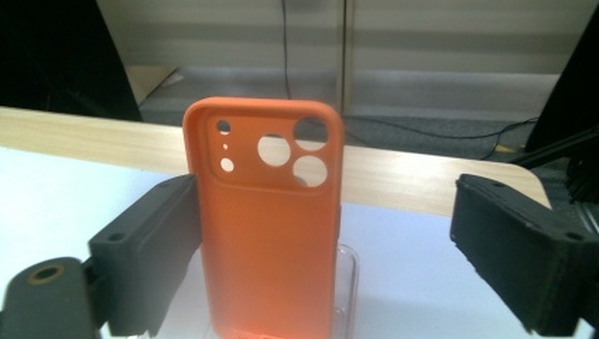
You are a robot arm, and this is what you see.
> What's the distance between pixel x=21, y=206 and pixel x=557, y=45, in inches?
61.0 in
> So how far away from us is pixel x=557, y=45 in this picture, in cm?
111.5 cm
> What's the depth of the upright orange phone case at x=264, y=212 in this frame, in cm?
16.1 cm
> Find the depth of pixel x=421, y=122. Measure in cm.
151.1 cm
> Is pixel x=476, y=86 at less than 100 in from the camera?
yes
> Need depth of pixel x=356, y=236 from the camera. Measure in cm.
25.0 cm
